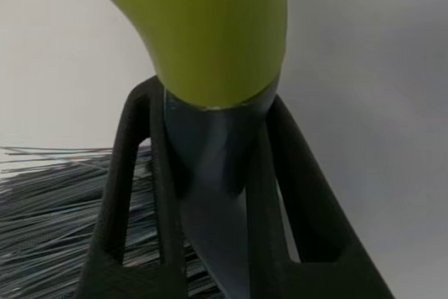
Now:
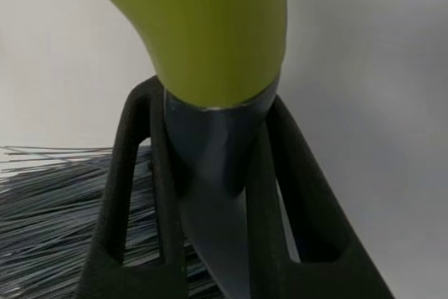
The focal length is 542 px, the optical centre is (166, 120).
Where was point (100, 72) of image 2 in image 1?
[93, 0]
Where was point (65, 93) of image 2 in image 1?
[53, 21]
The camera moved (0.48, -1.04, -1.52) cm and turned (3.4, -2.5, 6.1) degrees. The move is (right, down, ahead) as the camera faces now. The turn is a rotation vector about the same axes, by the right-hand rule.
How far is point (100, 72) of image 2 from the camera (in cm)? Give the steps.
In image 1: (93, 0)
Lens distortion: small
With the camera's turn undone = (93, 0) rotated by (-3.4, 2.5, -6.1) degrees = (107, 41)
Parallax in y = 41 - 72 = -31 px
Pixels from centre = 41 - 120 = -79 px
Depth = (focal length × move down - pixels from centre × move ahead) / parallax = (542 × (-1.04) - (-79) × (-1.52)) / (-31) = (-563.68 - 120.08) / (-31) = -683.76 / (-31) = 22.1 cm
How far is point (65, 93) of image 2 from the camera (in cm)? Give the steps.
In image 1: (53, 21)
Lens distortion: small
With the camera's turn undone = (53, 21) rotated by (-3.4, 2.5, -6.1) degrees = (70, 66)
Parallax in y = 66 - 93 = -27 px
Pixels from centre = 66 - 120 = -54 px
Depth = (focal length × move down - pixels from centre × move ahead) / parallax = (542 × (-1.04) - (-54) × (-1.52)) / (-27) = (-563.68 - 82.08) / (-27) = -645.76 / (-27) = 23.9 cm
